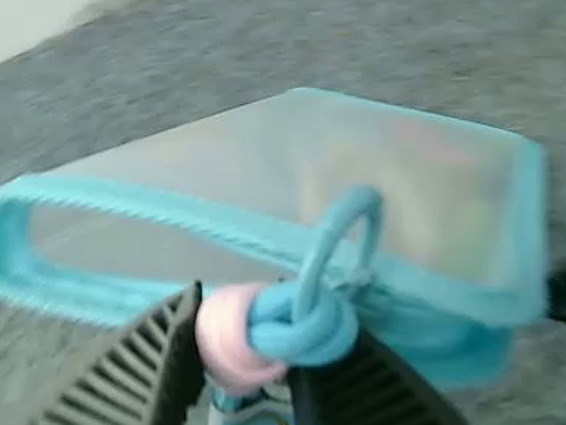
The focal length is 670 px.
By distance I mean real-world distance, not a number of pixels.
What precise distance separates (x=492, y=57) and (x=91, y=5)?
238mm

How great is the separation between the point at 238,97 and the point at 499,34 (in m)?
0.128

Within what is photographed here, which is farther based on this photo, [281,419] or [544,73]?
[544,73]

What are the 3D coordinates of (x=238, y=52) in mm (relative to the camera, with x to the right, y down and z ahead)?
(-24, -85, 352)

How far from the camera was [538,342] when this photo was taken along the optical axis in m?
0.231

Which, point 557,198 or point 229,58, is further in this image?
point 229,58

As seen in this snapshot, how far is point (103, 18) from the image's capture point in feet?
1.313

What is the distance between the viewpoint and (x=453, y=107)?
29.5 cm

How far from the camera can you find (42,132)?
0.353 meters

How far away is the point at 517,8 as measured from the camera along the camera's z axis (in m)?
0.319

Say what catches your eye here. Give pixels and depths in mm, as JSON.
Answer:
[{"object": "pink bead", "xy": [228, 339], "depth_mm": 111}]

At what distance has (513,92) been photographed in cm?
29.2

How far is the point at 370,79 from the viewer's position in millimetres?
317

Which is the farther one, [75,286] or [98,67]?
[98,67]

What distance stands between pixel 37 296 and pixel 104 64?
236 mm

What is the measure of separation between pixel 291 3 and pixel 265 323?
286mm

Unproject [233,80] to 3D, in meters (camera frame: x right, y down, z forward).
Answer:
(-0.025, -0.067, 0.340)

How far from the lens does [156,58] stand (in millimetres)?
366
